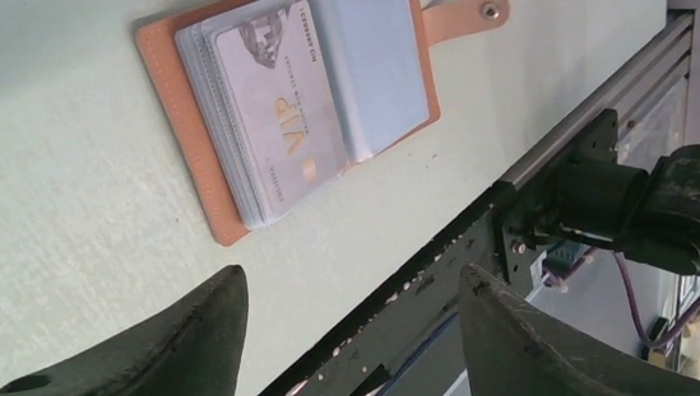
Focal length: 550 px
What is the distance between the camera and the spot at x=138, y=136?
About 224 millimetres
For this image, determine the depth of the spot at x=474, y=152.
About 391 millimetres
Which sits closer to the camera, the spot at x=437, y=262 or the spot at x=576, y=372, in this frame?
The spot at x=576, y=372
